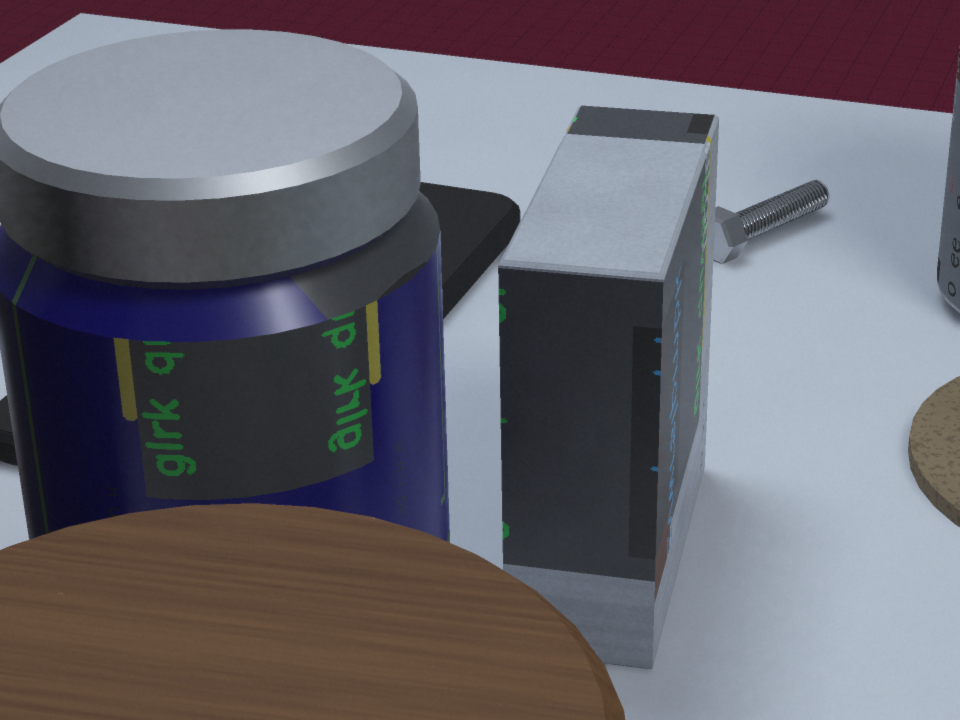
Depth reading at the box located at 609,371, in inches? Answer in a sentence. Measured from the camera, the box located at 609,371 is 13.8 inches away.
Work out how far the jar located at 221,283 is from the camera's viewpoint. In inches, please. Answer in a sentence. The range from the camera to the jar located at 221,283 is 9.9 inches.
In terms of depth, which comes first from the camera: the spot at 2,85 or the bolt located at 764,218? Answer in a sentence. Of the two, the spot at 2,85 and the bolt located at 764,218, the one nearest the camera is the bolt located at 764,218.
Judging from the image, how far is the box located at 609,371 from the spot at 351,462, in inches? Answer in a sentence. The distance from the box located at 609,371 to the spot at 351,462 is 3.7 inches.
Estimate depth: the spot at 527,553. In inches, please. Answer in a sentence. The range from the camera to the spot at 527,553 is 14.7 inches.
